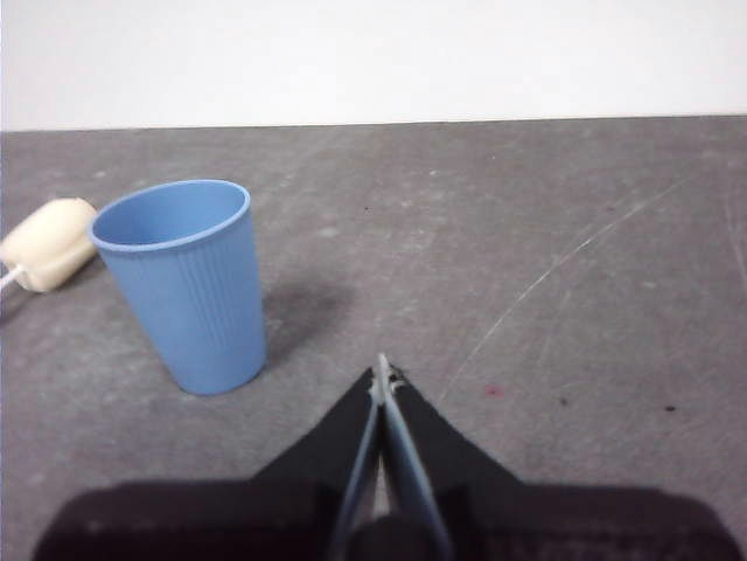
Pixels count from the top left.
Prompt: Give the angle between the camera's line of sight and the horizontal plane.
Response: 33°.

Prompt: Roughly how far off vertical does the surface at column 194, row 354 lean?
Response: 7°.

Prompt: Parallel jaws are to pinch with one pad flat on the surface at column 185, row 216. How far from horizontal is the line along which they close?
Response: 13°.

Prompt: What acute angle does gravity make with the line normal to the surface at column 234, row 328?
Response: 82°.

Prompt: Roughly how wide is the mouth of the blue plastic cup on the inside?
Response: 8 cm.

